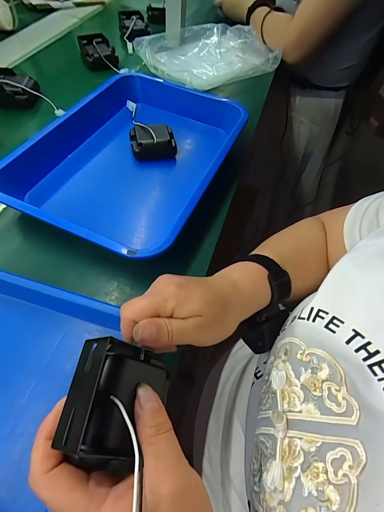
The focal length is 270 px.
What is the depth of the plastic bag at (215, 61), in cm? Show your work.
Endpoints: (133, 41), (280, 60)
Physical size: about 34.7 cm
Size in pixels = sqrt((280 - 133)^2 + (60 - 41)^2) = 148 px
Depth = focal length * physical size / size in pixels = 270 * 34.7 / 148 = 63.3 cm
